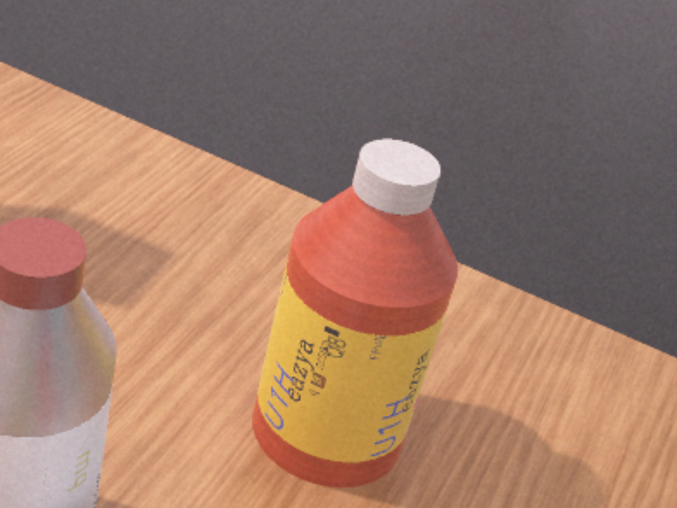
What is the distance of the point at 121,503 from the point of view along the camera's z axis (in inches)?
18.67

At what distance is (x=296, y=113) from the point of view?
7.620ft

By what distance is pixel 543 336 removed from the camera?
61.3 cm

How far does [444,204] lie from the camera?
2.172m

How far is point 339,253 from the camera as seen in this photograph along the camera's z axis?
1.479 feet

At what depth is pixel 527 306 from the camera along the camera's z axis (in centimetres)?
62.9
